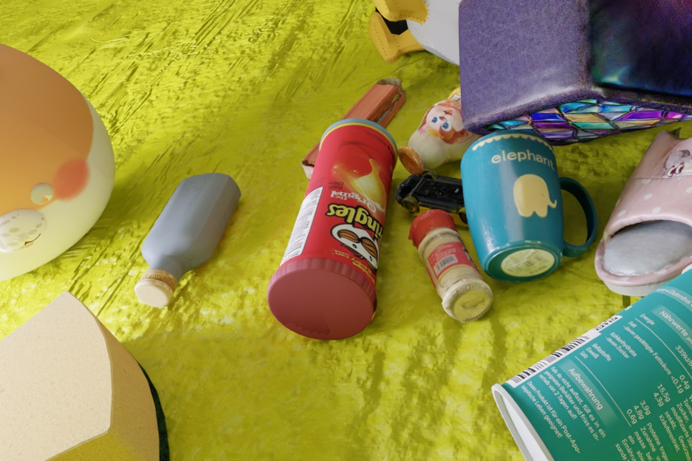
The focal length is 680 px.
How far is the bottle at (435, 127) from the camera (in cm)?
69.3
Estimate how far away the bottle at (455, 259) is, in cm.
56.2
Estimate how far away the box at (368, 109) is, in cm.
77.8
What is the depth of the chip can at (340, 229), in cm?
61.5
